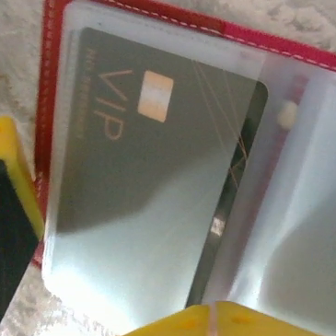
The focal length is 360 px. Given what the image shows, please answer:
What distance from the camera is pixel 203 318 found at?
79 mm

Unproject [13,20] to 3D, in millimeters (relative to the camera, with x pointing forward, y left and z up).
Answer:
(131, 52, 50)

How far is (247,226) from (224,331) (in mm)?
32

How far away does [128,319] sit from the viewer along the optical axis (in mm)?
128

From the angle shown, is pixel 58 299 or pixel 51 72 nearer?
pixel 51 72

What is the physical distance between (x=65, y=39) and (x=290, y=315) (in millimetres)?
106

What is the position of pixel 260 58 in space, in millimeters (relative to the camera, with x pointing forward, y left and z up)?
(85, -22, 26)

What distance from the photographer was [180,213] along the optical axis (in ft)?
0.352

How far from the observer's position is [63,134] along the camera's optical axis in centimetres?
12.5

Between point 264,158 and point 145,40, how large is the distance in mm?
45

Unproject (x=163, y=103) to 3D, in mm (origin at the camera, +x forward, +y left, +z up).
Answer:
(101, 1, 18)

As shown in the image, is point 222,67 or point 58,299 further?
point 58,299

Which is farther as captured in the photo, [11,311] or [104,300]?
[11,311]

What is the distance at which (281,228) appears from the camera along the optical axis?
91 millimetres

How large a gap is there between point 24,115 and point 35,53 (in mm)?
23

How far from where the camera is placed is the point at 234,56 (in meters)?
0.088

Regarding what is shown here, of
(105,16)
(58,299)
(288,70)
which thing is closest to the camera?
(288,70)

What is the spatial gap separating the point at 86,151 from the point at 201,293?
2.29 inches

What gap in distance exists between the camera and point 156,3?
3.94 inches

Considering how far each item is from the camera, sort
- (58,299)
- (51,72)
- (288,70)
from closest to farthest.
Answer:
(288,70), (51,72), (58,299)

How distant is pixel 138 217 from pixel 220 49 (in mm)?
57

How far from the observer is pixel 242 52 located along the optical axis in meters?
0.086

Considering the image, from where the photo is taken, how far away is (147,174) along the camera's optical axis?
110mm
